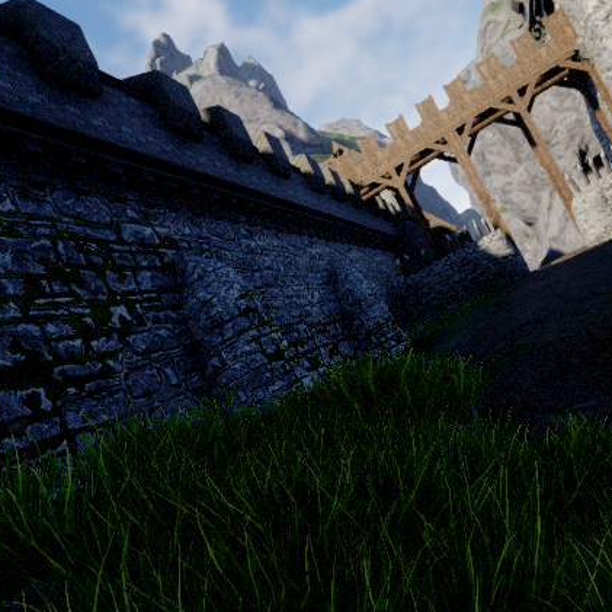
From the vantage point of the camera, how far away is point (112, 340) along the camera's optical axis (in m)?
9.57

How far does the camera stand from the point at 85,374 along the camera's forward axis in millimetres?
8723

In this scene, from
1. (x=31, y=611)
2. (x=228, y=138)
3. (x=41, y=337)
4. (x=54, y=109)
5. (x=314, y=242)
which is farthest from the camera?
(x=314, y=242)

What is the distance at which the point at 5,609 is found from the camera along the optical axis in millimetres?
3079

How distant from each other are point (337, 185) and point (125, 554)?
24547 millimetres

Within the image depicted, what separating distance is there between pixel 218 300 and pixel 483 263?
18906mm

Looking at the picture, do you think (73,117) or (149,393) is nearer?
(149,393)

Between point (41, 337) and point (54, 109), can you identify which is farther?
point (54, 109)

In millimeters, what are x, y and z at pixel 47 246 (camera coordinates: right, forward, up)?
(-4835, 9413, 1113)

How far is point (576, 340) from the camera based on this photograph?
10046mm

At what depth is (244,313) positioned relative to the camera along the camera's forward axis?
1167cm

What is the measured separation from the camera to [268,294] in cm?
1564

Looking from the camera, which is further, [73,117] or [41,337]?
[73,117]

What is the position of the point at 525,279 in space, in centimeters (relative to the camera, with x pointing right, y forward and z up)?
(1069, 2159, 125)

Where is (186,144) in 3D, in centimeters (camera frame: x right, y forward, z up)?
(-356, 1479, 491)

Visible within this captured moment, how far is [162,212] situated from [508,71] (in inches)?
886

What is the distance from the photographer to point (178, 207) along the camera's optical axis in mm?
13340

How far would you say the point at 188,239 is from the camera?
1337cm

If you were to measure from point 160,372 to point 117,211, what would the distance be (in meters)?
4.09

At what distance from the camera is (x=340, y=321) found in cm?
1975

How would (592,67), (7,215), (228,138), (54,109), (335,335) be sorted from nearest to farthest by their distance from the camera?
(7,215) < (54,109) < (228,138) < (335,335) < (592,67)

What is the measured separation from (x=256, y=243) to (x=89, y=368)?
8799mm

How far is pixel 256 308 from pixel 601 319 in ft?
27.3
